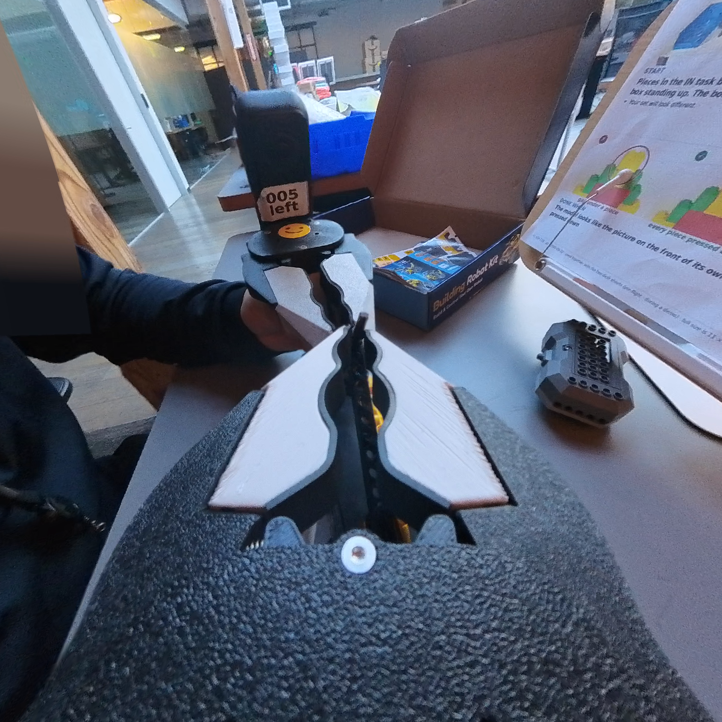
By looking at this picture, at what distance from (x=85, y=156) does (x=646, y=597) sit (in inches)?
226.03

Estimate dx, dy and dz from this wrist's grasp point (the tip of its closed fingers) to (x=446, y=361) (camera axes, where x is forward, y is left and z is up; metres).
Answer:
(0.179, -0.094, -0.015)

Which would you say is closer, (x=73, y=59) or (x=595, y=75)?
(x=595, y=75)

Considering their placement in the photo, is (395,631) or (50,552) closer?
(395,631)

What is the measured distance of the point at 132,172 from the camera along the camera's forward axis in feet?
13.906

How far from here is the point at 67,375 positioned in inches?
63.26

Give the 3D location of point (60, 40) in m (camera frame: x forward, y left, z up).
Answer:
(2.964, 2.942, 3.133)

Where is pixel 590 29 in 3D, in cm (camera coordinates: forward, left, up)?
(33.3, -25.2, 36.5)

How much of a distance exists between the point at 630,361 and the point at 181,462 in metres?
0.382

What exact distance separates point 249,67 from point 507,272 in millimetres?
5956

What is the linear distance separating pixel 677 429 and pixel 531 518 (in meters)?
0.285

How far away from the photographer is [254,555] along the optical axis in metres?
0.051

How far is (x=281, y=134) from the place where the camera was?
0.636ft

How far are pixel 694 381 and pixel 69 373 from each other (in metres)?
2.258

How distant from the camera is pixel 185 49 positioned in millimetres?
4970

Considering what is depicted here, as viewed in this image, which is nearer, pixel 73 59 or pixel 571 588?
pixel 571 588

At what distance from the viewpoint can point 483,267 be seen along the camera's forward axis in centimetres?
38.8

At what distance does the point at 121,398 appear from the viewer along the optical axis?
4.607 feet

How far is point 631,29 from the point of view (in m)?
3.077

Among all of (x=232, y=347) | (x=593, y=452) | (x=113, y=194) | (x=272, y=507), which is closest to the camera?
(x=272, y=507)

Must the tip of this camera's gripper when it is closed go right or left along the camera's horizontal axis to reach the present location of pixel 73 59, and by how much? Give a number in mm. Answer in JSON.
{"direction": "left", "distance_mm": 2911}

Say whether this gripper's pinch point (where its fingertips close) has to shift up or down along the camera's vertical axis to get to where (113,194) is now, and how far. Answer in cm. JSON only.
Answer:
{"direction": "up", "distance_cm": 238.1}

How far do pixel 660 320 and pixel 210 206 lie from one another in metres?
4.625

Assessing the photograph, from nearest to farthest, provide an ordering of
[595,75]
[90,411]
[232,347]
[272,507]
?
[272,507] → [232,347] → [90,411] → [595,75]

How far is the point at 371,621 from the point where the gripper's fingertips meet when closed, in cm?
12.1

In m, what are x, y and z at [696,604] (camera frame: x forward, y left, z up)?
(0.169, -0.187, -0.136)

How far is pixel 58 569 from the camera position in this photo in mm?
239
